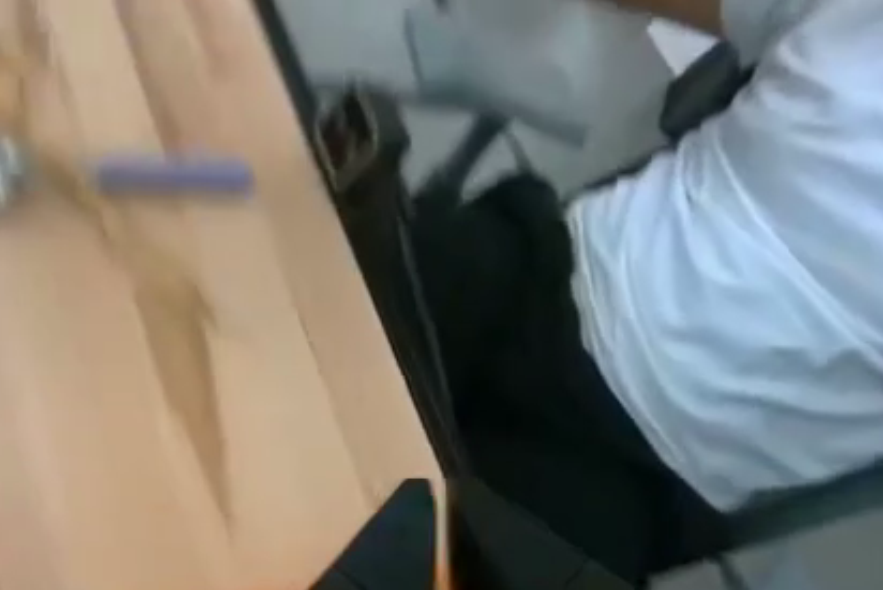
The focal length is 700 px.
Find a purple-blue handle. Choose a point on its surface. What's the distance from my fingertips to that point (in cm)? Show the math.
Where the fingertips would meet: at (446, 511), depth ≈ 11.0 cm
Purple-blue handle: at (127, 172), depth ≈ 32.9 cm
Ahead = object depth - fingertip depth = 32.9 - 11.0 = 21.9 cm
Right of the fingertips ≈ -13.1 cm
Down from the fingertips ≈ -12.3 cm
Total distance = √(ahead² + right² + down²) = √(21.9² + (-13.1)² + (-12.3)²) = 28.3 cm
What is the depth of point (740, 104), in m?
0.573
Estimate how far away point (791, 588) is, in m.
0.644
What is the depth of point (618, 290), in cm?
60.1
